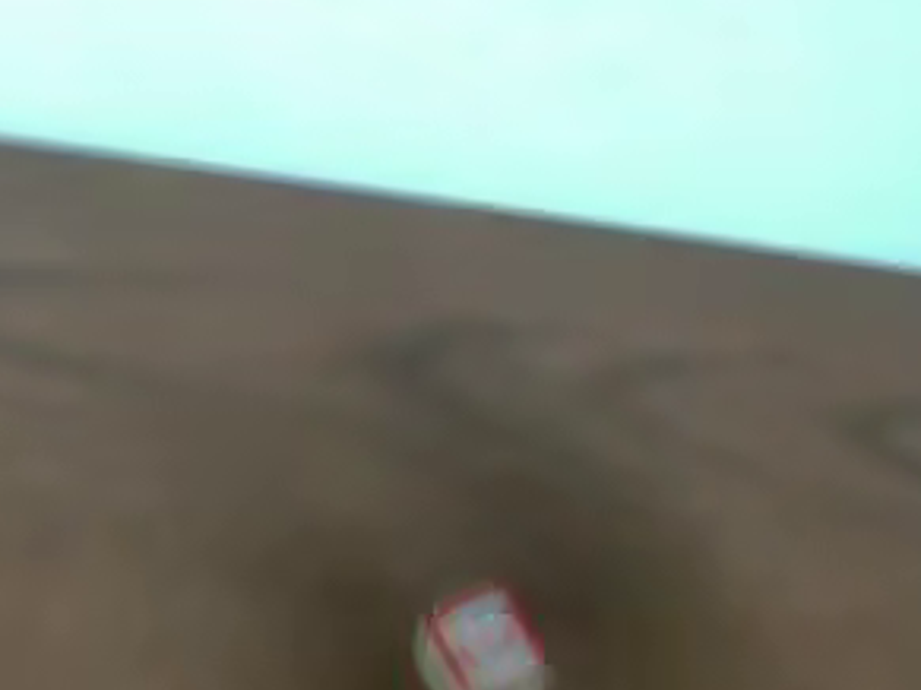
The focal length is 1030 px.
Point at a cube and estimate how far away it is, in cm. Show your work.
Location: (482, 669)
Opposite edges: (431, 689), (534, 633)
Apparent size = sqrt((534 - 431)**2 + (689 - 633)**2) = 117 px
True size ~ 3.8 cm
Depth = focal length * true size / apparent size = 1030 * 3.8 / 117 = 33.5 cm
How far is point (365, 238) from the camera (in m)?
0.452
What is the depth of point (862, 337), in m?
0.468
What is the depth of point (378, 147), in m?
0.472
